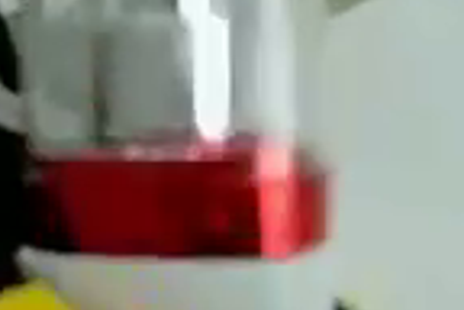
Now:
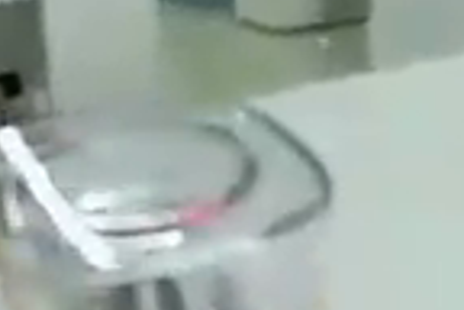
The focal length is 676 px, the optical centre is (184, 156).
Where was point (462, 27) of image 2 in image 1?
out of view
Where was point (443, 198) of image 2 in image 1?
out of view
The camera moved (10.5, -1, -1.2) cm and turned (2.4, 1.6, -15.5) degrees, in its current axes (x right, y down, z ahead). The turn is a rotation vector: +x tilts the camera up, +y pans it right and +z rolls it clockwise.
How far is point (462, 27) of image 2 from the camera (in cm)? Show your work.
In image 1: out of view, so can't triangulate
Depth: about 258.8 cm
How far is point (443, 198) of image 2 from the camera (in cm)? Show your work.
In image 1: out of view, so can't triangulate
Depth: about 52.6 cm
